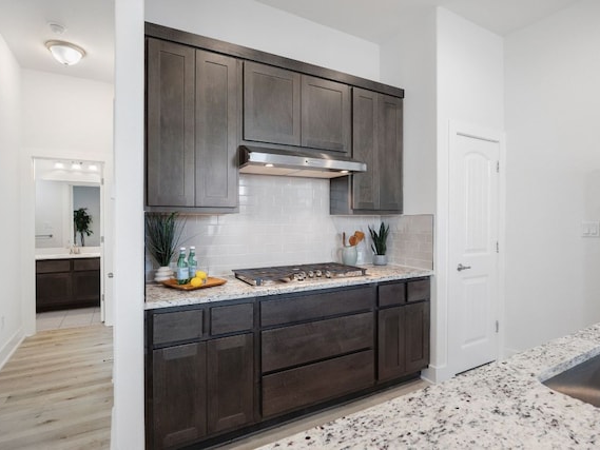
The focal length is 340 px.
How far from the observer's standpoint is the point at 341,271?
2.66m

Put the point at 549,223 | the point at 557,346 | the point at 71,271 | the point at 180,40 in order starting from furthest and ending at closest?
the point at 71,271, the point at 549,223, the point at 180,40, the point at 557,346

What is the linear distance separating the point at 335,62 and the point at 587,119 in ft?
7.13

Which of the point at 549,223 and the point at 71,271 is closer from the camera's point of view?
the point at 549,223

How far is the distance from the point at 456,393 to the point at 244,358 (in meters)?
1.54

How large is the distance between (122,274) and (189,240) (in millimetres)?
808

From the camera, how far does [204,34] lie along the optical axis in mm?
2614

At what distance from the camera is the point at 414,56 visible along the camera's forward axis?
3.06 m

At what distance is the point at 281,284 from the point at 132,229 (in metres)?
0.98

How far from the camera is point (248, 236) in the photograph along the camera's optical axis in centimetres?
282

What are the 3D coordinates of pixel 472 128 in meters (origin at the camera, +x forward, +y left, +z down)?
(3.06, -1.58, -0.88)

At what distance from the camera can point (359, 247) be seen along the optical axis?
3.35 m

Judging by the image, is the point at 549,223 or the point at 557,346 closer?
the point at 557,346

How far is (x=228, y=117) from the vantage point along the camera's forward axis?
2335 mm

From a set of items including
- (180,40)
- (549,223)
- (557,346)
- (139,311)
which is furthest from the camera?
(549,223)

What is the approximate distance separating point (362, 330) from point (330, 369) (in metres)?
0.37

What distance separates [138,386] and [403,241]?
2397mm

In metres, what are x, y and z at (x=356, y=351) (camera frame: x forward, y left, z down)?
(2.54, -0.43, 0.95)

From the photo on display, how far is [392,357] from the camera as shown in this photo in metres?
2.70

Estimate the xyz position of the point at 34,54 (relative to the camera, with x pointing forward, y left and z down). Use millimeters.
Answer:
(3670, 2846, -1830)

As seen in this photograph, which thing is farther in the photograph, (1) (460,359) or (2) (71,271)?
(2) (71,271)

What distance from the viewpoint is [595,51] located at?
106 inches

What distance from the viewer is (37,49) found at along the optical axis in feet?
11.7
